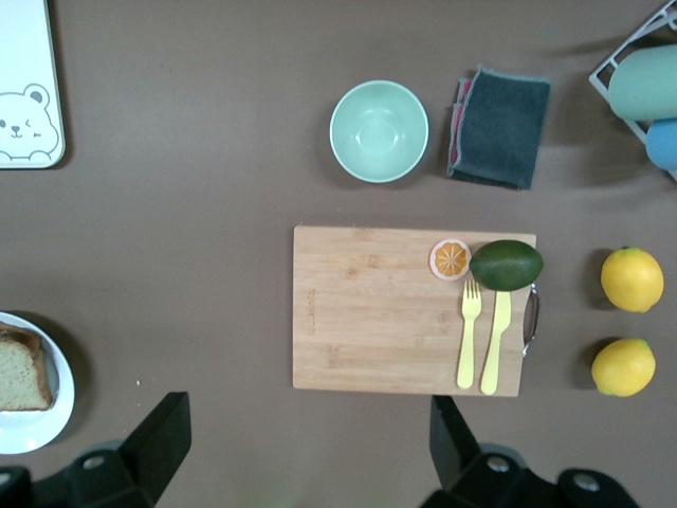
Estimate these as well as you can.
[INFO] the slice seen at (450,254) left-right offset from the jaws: 0.161 m to the right
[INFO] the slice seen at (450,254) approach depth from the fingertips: 0.390 m
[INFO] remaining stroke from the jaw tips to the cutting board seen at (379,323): 0.404 m
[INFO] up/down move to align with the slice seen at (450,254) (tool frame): 0.016 m up
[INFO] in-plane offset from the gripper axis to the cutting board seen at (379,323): 0.068 m to the right and 0.082 m down
